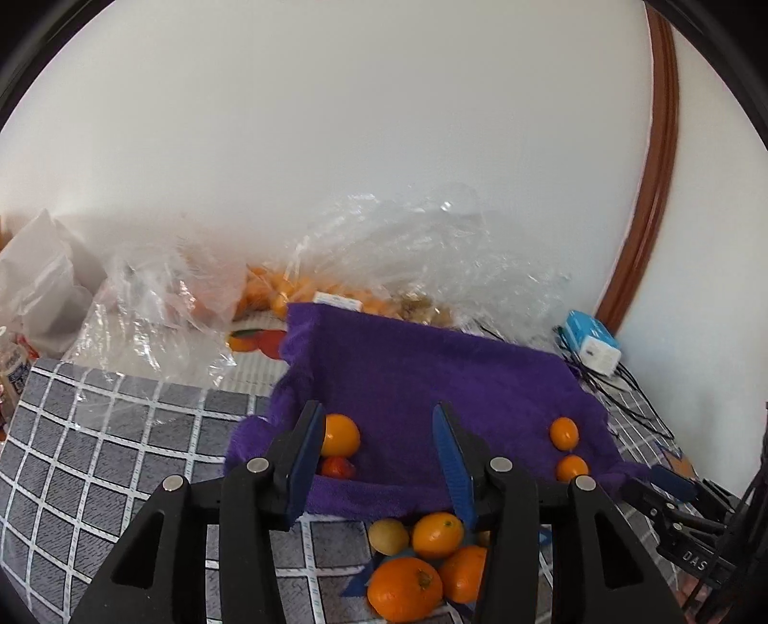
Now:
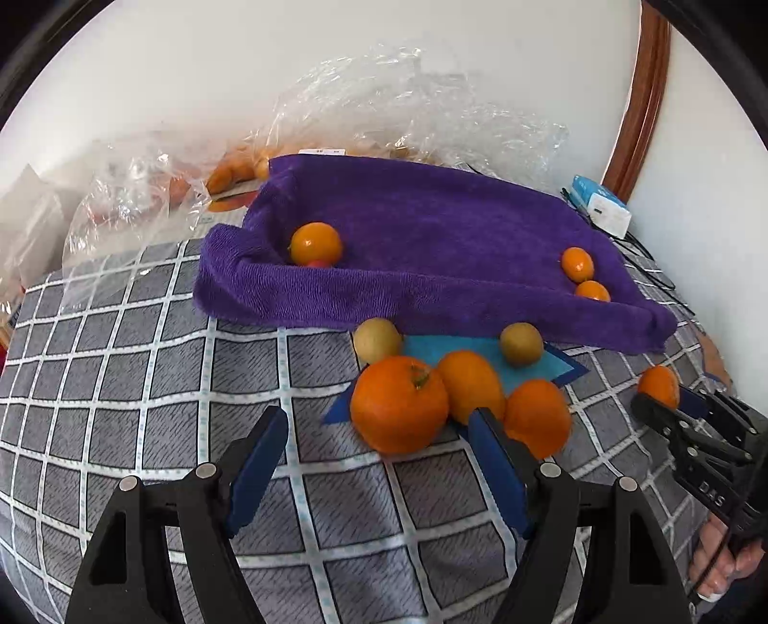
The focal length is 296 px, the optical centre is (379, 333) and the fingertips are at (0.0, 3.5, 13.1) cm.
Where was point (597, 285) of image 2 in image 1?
[579, 459]
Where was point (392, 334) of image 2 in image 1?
[401, 535]
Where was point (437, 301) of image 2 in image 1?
[440, 504]
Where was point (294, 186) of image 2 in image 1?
[313, 353]
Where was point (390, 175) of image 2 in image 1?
[403, 340]
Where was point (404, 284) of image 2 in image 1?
[413, 496]
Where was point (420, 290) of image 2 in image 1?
[426, 499]
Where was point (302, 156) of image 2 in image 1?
[320, 307]
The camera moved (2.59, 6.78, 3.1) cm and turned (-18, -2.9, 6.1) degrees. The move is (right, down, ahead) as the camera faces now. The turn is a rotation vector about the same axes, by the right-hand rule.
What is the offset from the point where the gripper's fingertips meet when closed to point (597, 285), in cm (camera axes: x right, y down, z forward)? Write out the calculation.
Same point in image 1: (579, 459)
Lens distortion: too large to triangulate
Depth: about 18.9 cm
Right of the camera: about 17.7 cm
Down from the camera: about -3.9 cm
From the fingertips = (right, down, depth) - fingertips = (17.7, -3.9, 18.9) - (0.0, 3.5, 13.1) = (17.7, -7.4, 5.8) cm
Between the fingers? no
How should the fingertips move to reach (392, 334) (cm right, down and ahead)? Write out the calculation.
Same point in image 1: (401, 535)
Lens distortion: too large to triangulate
Depth: about 14.6 cm
Right of the camera = (x - centre x) * depth / focal length = (392 - 379) * 14.6 / 296 = 0.6 cm
Down from the camera = (y - centre y) * depth / focal length = (334 - 333) * 14.6 / 296 = 0.0 cm
From the fingertips = (right, down, depth) - fingertips = (0.6, 0.0, 14.6) - (0.0, 3.5, 13.1) = (0.6, -3.5, 1.5) cm
Between the fingers? no
